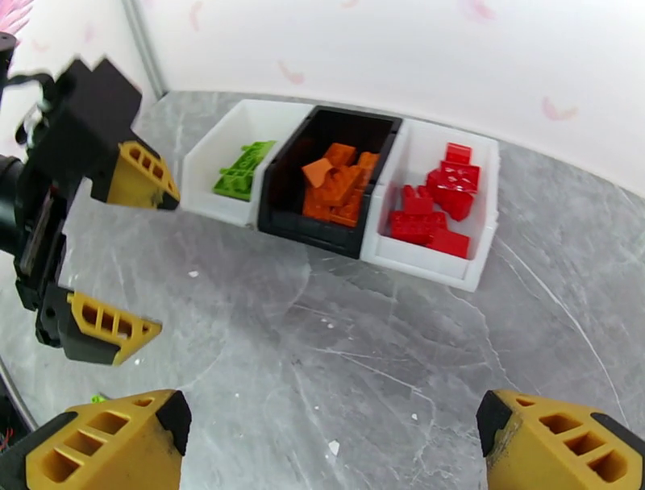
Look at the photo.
For the black container located at (368,131), give the up-or-down offset from the gripper's boresight in the wrist image.
26 millimeters up
In which direction and by how much should the end effector translate sideways to align with the green lego located at (236,180)?
121 millimeters to the left
How far is it, along the gripper's heading, from the fingertips to the green lego located at (236,180)?
Approx. 345 millimeters
Determine the axial distance between the fingertips and the orange lego located at (341,155).
Approx. 386 millimeters
Need to know: does aligning with the orange lego located at (341,155) require a leftward move of the jaws?
No
